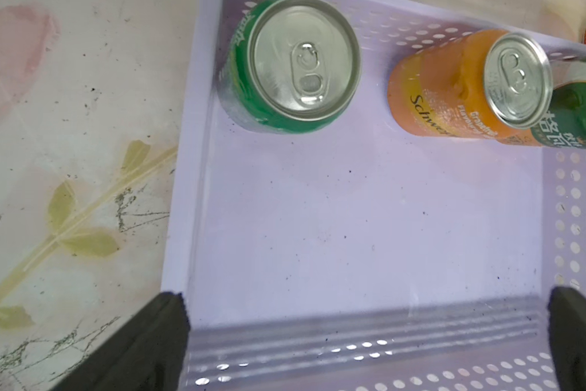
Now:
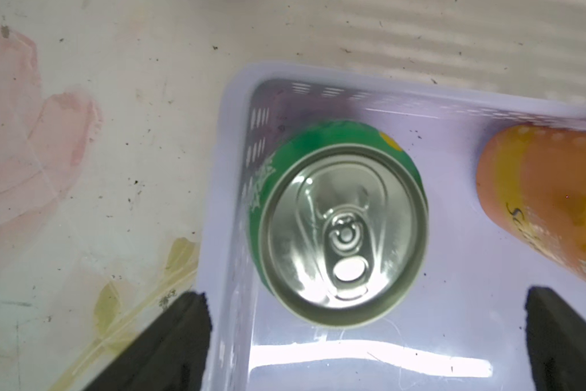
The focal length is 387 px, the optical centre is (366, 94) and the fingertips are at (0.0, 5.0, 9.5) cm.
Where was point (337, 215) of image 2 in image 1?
[301, 44]
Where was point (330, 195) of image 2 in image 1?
[295, 32]
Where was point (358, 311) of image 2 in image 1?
[315, 113]
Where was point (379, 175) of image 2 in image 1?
[328, 24]
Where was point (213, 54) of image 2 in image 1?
out of view
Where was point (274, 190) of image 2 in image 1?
[256, 24]
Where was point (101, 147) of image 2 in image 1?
[57, 56]
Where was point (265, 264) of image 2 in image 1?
[252, 76]
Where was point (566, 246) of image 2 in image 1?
[449, 101]
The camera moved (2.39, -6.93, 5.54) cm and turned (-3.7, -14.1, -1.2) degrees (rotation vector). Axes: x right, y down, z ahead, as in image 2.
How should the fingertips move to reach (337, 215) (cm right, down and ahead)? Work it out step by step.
Match in image 1: (301, 44)
Lens distortion: small
With the camera's turn undone = (301, 44) rotated by (3.7, 14.1, 1.2) degrees = (398, 19)
Disparity in y = 19 − 215 = -196 px
Pixels from centre = 19 − 94 = -75 px
Depth = (focal length × move down − pixels from centre × move ahead) ÷ disparity = (387 × (-6.93) − (-75) × 5.54) ÷ (-196) = (-2681.91 − (-415.5)) ÷ (-196) = -2266.41 ÷ (-196) = 11.6 cm
Right of the camera ≈ -0.9 cm
Down from the camera ≈ 3.4 cm
Offset = (right, down, depth) − fingertips = (-0.9, 3.4, 11.6) − (0.0, 5.0, 9.5) = (-0.9, -1.6, 2.1) cm
Between the fingers? no
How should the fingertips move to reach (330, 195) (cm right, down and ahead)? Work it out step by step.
Match in image 1: (295, 32)
Lens distortion: small
With the camera's turn undone = (295, 32) rotated by (3.7, 14.1, 1.2) degrees = (392, 7)
Disparity in y = 7 − 195 = -188 px
Pixels from centre = 7 − 94 = -87 px
Depth = (focal length × move down − pixels from centre × move ahead) ÷ disparity = (387 × (-6.93) − (-87) × 5.54) ÷ (-188) = (-2681.91 − (-481.98)) ÷ (-188) = -2199.93 ÷ (-188) = 11.7 cm
Right of the camera ≈ -1.1 cm
Down from the camera ≈ 2.9 cm
Offset = (right, down, depth) − fingertips = (-1.1, 2.9, 11.7) − (0.0, 5.0, 9.5) = (-1.1, -2.1, 2.2) cm
Between the fingers? no
